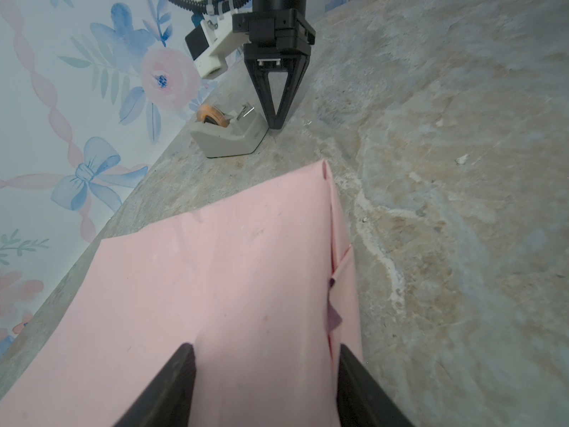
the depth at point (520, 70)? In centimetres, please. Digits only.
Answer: 20.2
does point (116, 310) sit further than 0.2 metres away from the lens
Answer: No
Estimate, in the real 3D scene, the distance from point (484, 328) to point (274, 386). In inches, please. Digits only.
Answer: 4.4
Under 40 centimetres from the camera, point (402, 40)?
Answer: Yes
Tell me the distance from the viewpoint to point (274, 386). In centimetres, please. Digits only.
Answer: 7.4
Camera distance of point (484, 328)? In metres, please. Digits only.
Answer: 0.124
